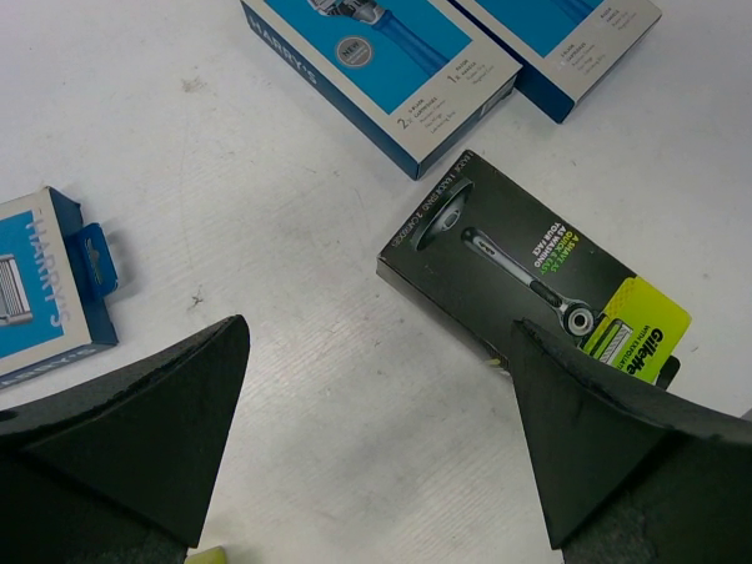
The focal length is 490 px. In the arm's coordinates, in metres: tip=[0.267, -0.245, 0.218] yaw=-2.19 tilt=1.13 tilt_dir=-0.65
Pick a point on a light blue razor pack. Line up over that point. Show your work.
Light blue razor pack: at (384, 46)
Going straight down, the gripper lands at: (376, 364)
Offset right in the picture ≈ 0.001 m
Offset up in the picture ≈ 0.228 m
Picture right, in the arm's axes = (cos(yaw), sin(yaw)) = (cos(-2.19), sin(-2.19)) = (-0.580, -0.814)
Picture up, in the arm's axes = (-sin(yaw), cos(yaw)) = (0.814, -0.580)
Move = offset right · picture right + offset up · picture up = 0.001 · (-0.580, -0.814) + 0.228 · (0.814, -0.580) = (0.185, -0.133) m
Goal = tip + move = (0.267, -0.245) + (0.185, -0.133) = (0.452, -0.378) m
Length of the move = √(0.185² + (-0.133)²) = 0.228 m
Lined up already (within 0.02 m)? 0.228 ≥ 0.02, so no
